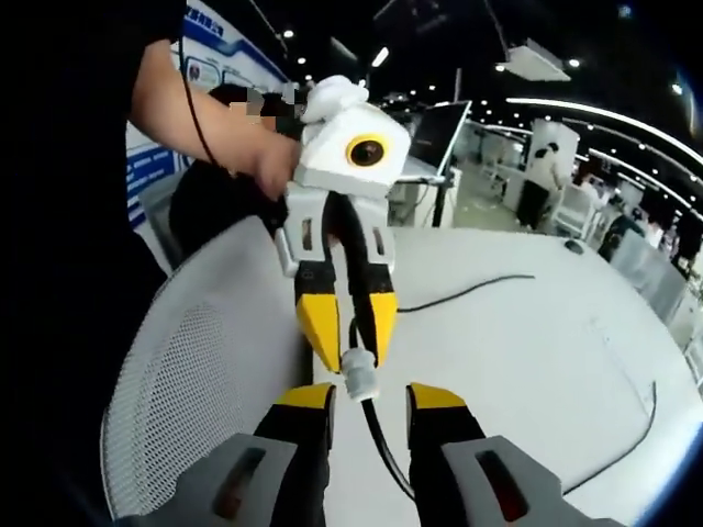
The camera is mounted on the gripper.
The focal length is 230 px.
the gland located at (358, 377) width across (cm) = 1.8
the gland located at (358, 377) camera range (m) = 0.117
